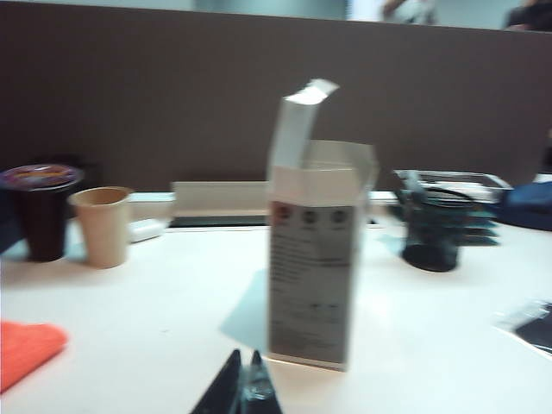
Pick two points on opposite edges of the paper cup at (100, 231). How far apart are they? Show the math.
Physical size ≈ 11.1 cm
Edges: (100, 187), (100, 267)
Size in pixels = 267 - 187 = 80 px
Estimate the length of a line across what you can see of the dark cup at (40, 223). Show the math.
Physical size ≈ 13.1 cm
Edges: (40, 165), (40, 260)
Size in pixels = 260 - 165 = 95 px
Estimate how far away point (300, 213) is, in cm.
31.6
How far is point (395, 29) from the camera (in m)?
0.71
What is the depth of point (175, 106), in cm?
71.3
